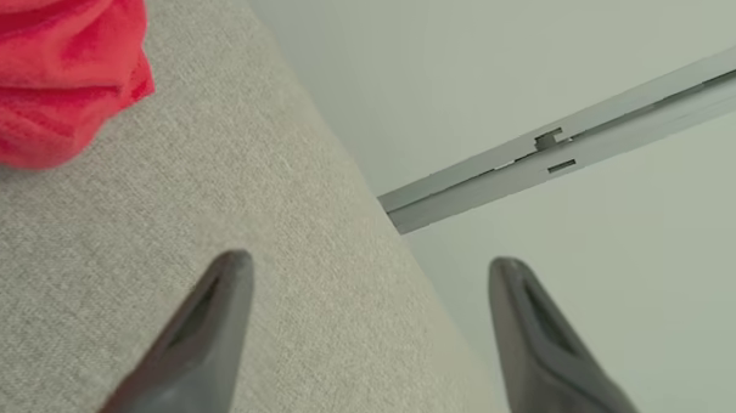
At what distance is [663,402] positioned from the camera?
0.94m

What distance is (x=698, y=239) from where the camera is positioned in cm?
78.3

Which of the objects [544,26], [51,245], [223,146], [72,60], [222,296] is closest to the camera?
[222,296]

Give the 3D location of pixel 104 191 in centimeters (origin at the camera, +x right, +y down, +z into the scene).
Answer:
(-8.9, -0.5, 19.9)

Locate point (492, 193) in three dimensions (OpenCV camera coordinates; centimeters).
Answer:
(16.2, -1.6, 78.4)

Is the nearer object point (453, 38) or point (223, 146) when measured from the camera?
point (223, 146)

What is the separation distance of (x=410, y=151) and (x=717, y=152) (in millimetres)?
364

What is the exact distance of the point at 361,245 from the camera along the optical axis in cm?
37.7

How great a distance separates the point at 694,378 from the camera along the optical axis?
0.91m

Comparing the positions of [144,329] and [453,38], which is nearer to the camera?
[144,329]

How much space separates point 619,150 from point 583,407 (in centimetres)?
71.7

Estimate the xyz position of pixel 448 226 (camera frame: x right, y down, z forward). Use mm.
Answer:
(110, 28, 819)

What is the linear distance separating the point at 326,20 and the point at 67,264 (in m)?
0.55

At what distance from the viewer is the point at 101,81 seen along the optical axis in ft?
0.53

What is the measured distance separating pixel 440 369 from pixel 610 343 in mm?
573

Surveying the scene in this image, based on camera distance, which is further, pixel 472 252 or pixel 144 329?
pixel 472 252

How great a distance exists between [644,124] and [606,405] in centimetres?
70.8

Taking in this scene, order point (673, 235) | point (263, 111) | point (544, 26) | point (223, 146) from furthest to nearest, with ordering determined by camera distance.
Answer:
point (673, 235) > point (544, 26) > point (263, 111) > point (223, 146)

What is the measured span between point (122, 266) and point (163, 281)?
0.69 inches

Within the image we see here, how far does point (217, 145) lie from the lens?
0.881 feet

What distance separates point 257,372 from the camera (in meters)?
0.23

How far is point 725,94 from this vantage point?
2.218 feet

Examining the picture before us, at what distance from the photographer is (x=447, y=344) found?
1.506ft
